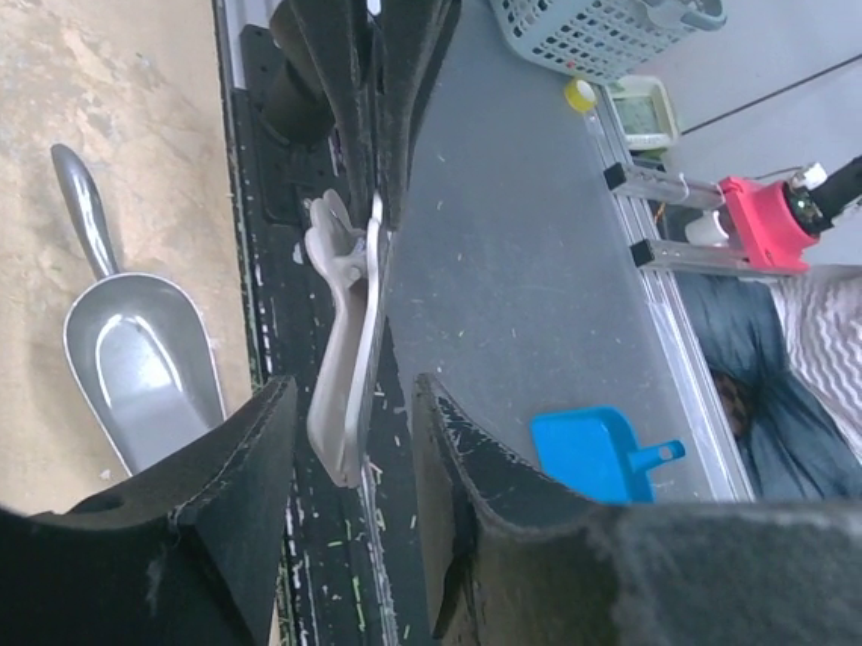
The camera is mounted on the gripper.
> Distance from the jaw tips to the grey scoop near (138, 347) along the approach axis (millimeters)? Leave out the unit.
148
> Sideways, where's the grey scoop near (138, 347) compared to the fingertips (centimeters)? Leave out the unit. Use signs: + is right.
-15.2
